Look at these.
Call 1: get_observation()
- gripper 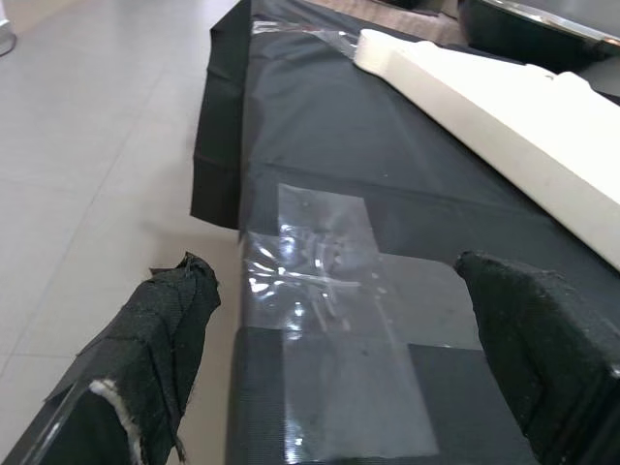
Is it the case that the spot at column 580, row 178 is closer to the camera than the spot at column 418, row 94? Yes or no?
Yes
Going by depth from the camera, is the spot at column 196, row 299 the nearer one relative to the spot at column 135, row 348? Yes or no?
No
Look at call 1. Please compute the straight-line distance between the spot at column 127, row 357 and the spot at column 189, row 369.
Roughly 0.9 inches in a straight line.
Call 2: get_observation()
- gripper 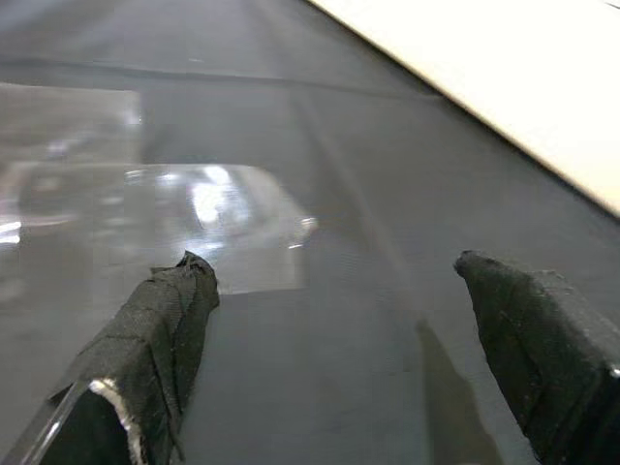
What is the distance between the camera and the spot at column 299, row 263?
It's about 5.3 inches away.
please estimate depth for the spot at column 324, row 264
Around 5.4 inches.
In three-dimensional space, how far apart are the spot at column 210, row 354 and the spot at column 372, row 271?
It comes to 2.6 inches.
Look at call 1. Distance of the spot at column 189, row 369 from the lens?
The camera is 3.2 inches from the spot at column 189, row 369.
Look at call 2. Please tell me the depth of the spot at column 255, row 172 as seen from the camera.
Looks like 6.3 inches.
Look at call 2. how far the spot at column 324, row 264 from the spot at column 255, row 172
Around 2.0 inches, point to point.
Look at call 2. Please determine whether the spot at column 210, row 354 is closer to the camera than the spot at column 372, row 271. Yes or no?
Yes
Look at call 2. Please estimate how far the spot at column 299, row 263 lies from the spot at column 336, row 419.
It comes to 2.0 inches.
